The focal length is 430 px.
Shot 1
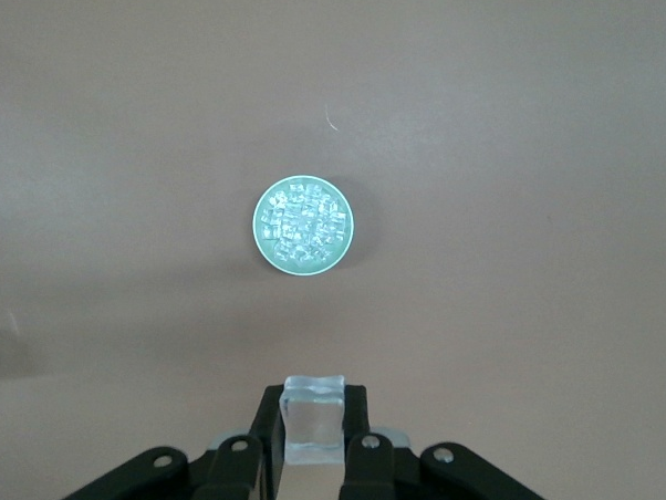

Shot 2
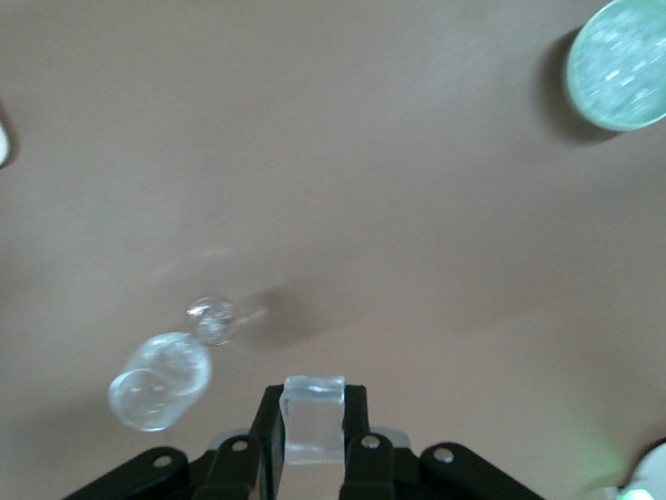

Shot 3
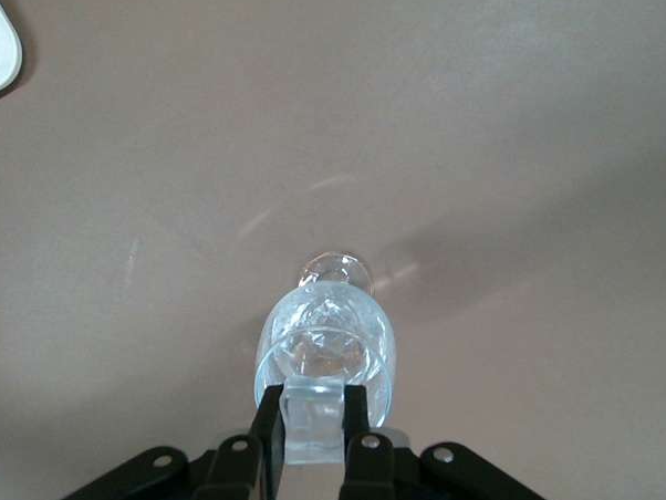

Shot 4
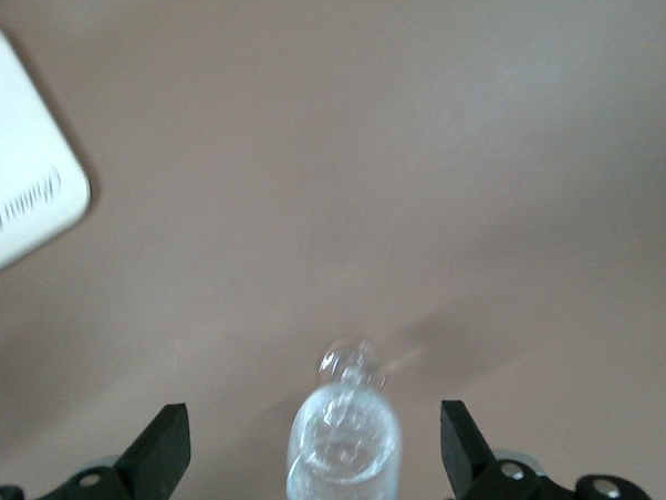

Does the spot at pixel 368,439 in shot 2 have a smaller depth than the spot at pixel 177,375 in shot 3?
yes
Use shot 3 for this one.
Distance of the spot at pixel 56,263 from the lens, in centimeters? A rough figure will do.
~40 centimetres
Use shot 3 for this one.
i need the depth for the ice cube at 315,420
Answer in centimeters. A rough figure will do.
~14 centimetres
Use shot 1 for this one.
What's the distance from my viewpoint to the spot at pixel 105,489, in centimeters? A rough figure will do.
~10 centimetres
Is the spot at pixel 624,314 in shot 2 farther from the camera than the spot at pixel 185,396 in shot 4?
yes
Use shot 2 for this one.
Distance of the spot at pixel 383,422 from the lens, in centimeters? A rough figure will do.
~60 centimetres
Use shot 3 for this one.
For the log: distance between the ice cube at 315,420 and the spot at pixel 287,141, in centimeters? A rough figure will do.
~27 centimetres
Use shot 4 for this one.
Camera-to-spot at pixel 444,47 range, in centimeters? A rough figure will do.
~42 centimetres
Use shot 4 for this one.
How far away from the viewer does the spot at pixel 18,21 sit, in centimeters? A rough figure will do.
~45 centimetres
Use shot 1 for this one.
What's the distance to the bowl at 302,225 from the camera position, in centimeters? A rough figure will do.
~59 centimetres
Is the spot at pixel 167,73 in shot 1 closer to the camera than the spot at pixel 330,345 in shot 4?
no
